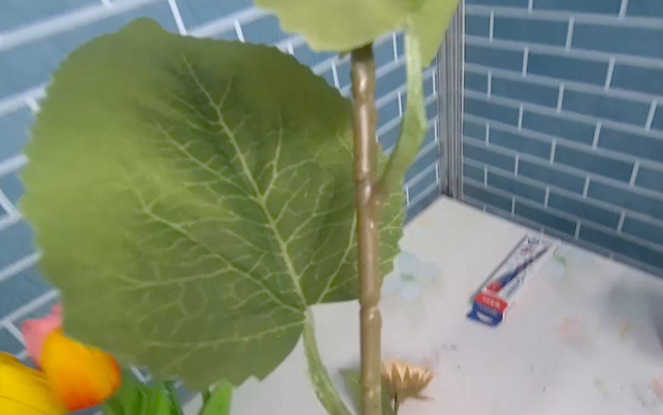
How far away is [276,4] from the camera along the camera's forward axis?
0.07m

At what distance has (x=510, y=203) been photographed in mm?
810

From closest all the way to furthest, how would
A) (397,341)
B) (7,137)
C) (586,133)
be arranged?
(7,137), (397,341), (586,133)

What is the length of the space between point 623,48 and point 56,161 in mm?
670

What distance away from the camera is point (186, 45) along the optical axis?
0.09 metres

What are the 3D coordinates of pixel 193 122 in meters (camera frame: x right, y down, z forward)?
(-0.027, -0.015, 0.092)

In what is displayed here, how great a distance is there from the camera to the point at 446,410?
482 millimetres

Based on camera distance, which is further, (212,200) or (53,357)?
(53,357)

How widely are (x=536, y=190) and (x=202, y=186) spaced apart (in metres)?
0.77

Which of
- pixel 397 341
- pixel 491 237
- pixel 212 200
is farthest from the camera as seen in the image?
pixel 491 237

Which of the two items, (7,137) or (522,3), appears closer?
(7,137)

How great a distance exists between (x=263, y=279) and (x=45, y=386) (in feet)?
0.71

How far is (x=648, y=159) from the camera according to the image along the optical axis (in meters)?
0.59

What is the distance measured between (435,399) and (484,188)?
463 mm

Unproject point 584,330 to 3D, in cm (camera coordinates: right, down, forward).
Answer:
(34.0, 15.5, 53.1)

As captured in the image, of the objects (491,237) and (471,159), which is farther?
(471,159)

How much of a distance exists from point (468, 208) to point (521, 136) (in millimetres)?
146

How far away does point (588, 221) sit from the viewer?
0.70 meters

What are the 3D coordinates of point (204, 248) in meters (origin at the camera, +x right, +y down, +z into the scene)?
(-0.026, 0.009, 0.093)

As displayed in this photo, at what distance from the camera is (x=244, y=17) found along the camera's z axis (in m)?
0.53

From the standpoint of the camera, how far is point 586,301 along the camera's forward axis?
56.8cm

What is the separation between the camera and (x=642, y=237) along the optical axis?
635mm

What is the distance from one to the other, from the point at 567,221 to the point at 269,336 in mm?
768
